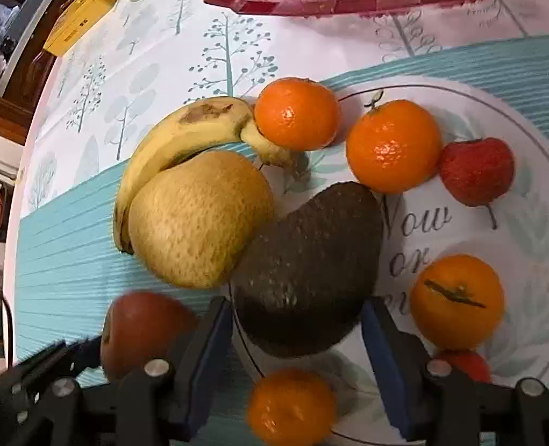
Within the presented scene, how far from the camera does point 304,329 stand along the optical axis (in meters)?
0.116

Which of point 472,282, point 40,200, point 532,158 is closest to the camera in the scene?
point 472,282

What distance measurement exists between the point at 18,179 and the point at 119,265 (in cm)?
38.9

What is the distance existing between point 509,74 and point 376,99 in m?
0.083

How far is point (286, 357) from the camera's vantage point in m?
0.127

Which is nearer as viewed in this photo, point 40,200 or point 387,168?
point 387,168

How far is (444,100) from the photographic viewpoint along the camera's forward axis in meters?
0.153

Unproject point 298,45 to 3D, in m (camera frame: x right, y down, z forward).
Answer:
(0.016, -0.125, 0.208)

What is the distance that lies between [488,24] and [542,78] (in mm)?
51

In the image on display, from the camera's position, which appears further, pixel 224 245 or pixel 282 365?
pixel 282 365

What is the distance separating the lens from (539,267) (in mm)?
115

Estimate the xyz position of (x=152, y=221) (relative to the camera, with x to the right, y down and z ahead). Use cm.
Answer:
(-5.4, -0.1, 13.9)

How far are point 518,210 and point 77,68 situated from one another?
0.576 m

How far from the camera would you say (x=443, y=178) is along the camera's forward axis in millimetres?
127

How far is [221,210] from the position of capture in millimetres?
138

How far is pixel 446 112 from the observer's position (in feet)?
0.497

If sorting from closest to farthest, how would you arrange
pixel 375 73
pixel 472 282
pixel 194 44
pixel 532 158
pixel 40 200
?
pixel 472 282 < pixel 532 158 < pixel 375 73 < pixel 194 44 < pixel 40 200

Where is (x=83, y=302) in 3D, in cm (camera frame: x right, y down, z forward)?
(-17.8, 7.3, 26.1)

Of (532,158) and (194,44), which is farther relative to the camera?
(194,44)

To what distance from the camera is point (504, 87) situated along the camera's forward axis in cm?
13.7

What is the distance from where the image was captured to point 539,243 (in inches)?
4.62

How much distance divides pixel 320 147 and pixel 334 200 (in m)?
0.044

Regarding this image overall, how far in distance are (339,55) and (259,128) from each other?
0.080 metres
